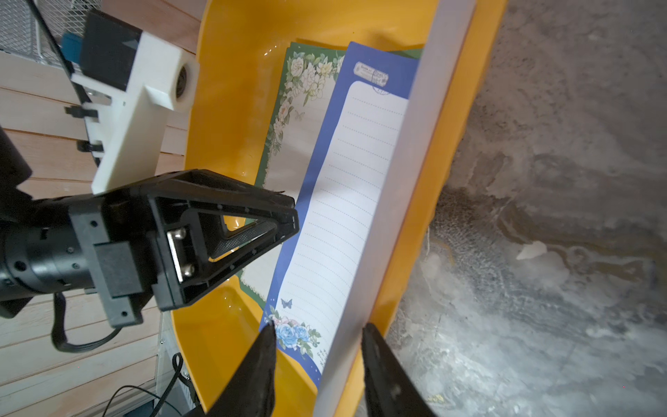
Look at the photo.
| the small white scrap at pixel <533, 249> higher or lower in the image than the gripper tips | higher |
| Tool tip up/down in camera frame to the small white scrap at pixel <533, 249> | up |
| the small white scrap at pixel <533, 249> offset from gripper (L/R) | right 10.6 cm |
